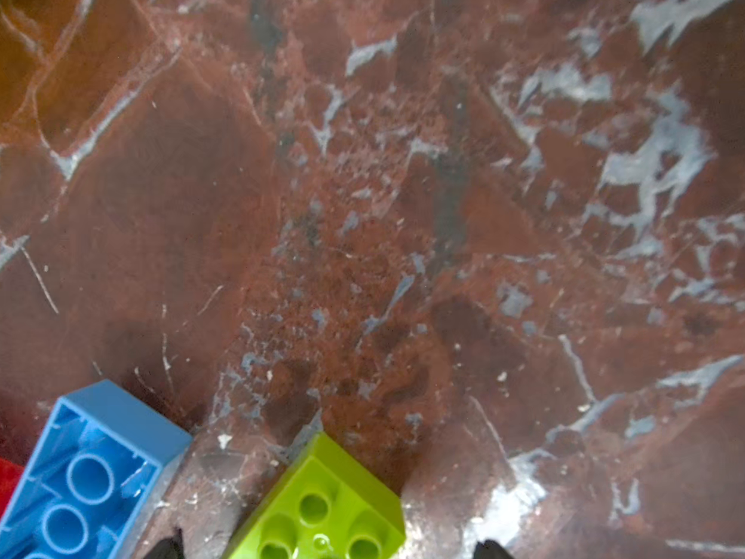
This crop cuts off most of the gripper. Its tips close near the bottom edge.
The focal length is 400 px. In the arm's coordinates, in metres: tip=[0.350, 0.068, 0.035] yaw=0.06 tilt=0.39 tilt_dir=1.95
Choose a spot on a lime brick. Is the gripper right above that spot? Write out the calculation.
Lime brick: at (310, 525)
Where the gripper would land: (328, 541)
Offset right in the image ≈ -0.004 m
Offset up in the image ≈ 0.005 m
Image right, in the arm's axes = (cos(yaw), sin(yaw)) = (cos(0.06), sin(0.06)) = (0.998, 0.060)
Image up, in the arm's axes = (-sin(yaw), cos(yaw)) = (-0.060, 0.998)
Move = offset right × image right + offset up × image up = -0.004 × (0.998, 0.060) + 0.005 × (-0.060, 0.998) = (-0.004, 0.005) m
Target = tip + move = (0.350, 0.068) + (-0.004, 0.005) = (0.346, 0.073) m
Distance to move = √((-0.004)² + 0.005²) = 0.006 m
Lined up (within 0.02 m)? 0.006 < 0.02, so yes
